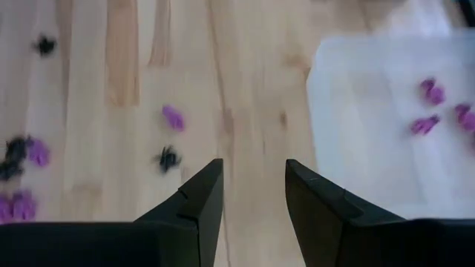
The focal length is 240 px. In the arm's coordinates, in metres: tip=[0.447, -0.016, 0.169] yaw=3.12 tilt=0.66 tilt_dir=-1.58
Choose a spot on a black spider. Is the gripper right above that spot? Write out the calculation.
Black spider: pixel (168, 157)
Going straight down, the gripper lands at: (246, 194)
Offset right in the image ≈ -0.088 m
Offset up in the image ≈ 0.040 m
Image right, in the arm's axes = (cos(yaw), sin(yaw)) = (cos(3.12), sin(3.12)) = (-1.000, 0.022)
Image up, in the arm's axes = (-sin(yaw), cos(yaw)) = (-0.022, -1.000)
Move = offset right × image right + offset up × image up = -0.088 × (-1.000, 0.022) + 0.040 × (-0.022, -1.000) = (0.087, -0.042) m
New position = tip + move = (0.447, -0.016) + (0.087, -0.042) = (0.534, -0.058) m
Length of the move = √(0.087² + (-0.042)²) = 0.097 m
Lined up (within 0.02 m)? 0.097 ≥ 0.02, so no
